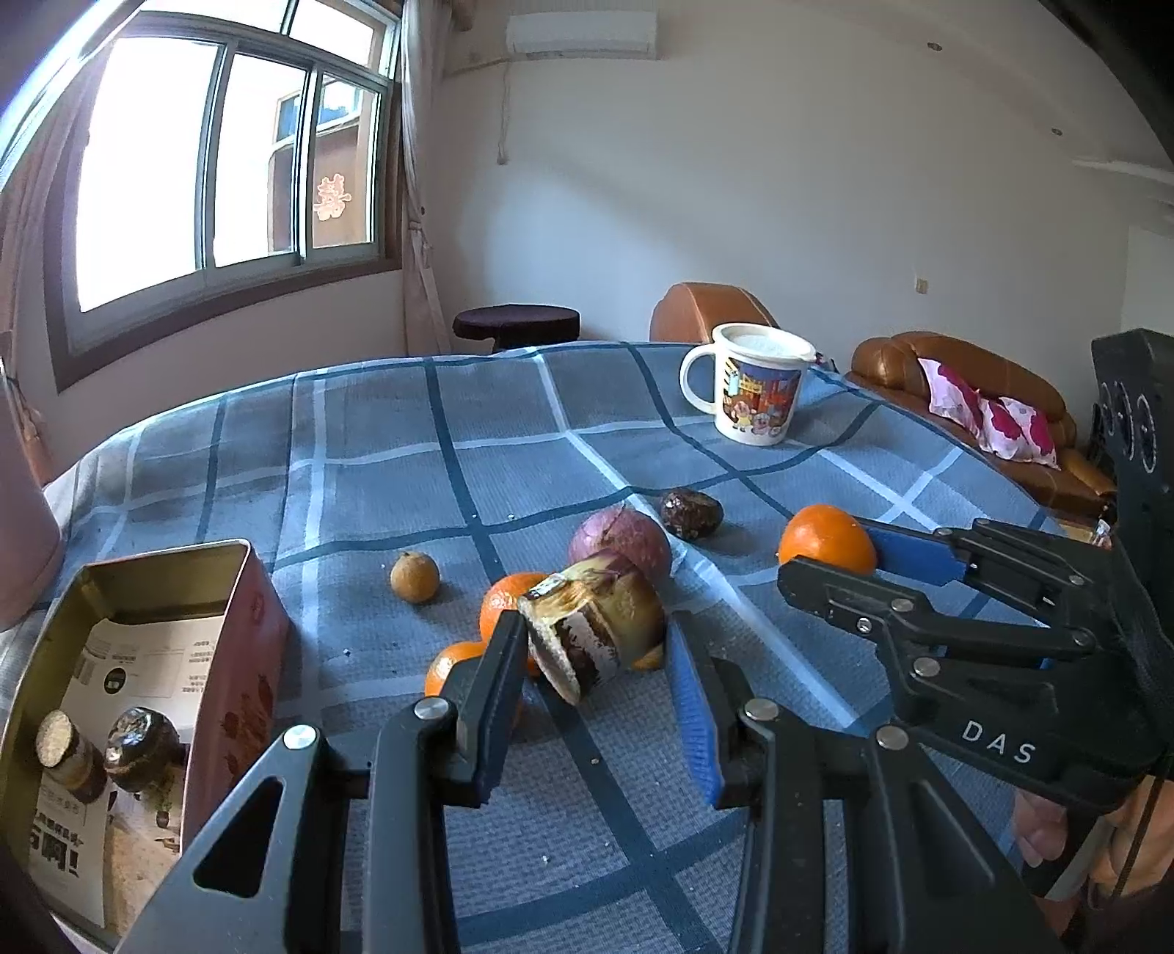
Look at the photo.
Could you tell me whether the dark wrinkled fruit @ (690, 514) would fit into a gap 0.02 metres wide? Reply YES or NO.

NO

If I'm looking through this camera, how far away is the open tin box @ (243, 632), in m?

The depth is 0.137 metres.

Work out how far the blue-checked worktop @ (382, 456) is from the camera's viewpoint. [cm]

I'd say 31.8 centimetres.

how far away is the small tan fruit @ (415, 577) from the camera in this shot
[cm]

Estimated at 20.5 centimetres.

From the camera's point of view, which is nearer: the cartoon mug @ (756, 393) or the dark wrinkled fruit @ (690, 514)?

The dark wrinkled fruit is closer.

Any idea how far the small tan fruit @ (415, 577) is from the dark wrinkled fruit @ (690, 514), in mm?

157 millimetres

